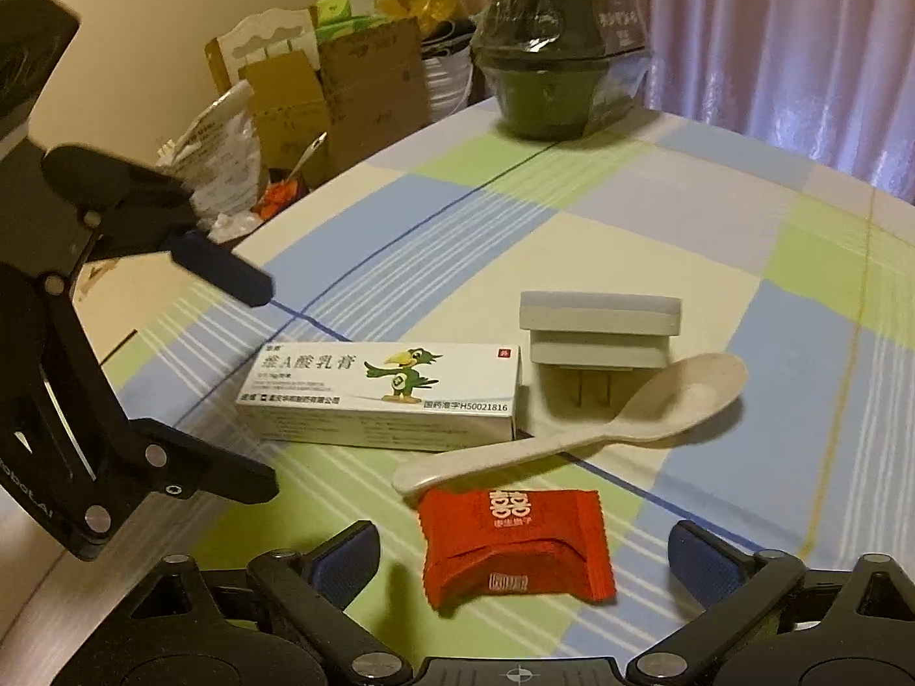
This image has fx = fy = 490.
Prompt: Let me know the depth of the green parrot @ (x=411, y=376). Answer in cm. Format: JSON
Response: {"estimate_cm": 19.6}

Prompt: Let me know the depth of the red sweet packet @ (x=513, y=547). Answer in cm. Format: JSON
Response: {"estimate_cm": 15.5}

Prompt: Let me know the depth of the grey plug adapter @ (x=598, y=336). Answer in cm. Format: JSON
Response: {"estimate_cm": 17.9}

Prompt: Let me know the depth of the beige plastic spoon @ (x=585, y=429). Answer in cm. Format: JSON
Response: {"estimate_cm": 20.2}

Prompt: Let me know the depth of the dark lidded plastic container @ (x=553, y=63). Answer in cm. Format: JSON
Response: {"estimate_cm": 32.5}

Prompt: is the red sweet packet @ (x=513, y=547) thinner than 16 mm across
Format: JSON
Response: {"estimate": false}

